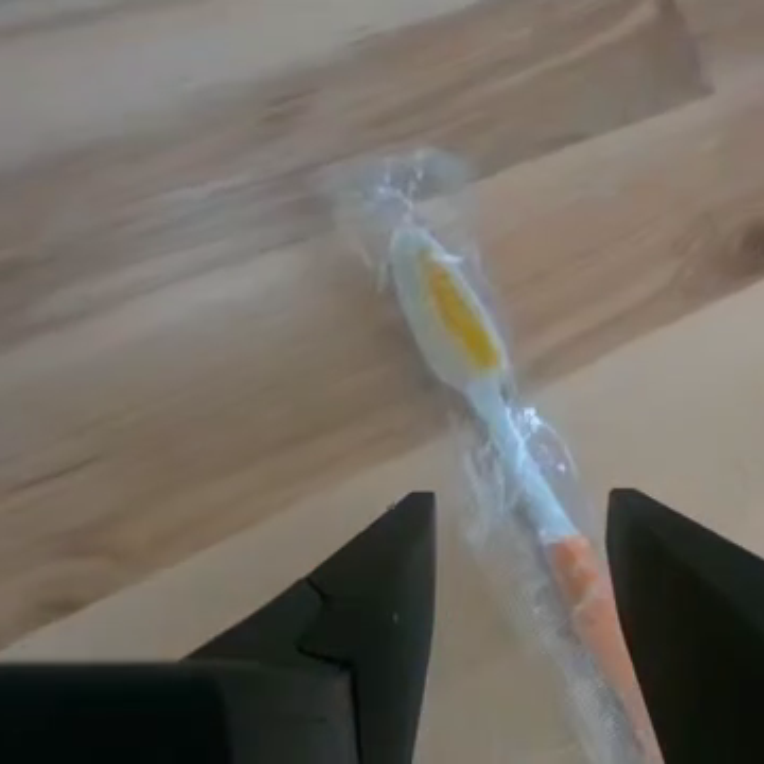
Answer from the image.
In image terms, the vertical direction the toothbrush at [450, 321] must move to reach the orange handle at [574, 559] is down.
The correct sideways move for the gripper to line up with the orange handle at [574, 559] is to the right.
Taking the orange handle at [574, 559] as reference, the toothbrush at [450, 321] appears on the left side in the photo.
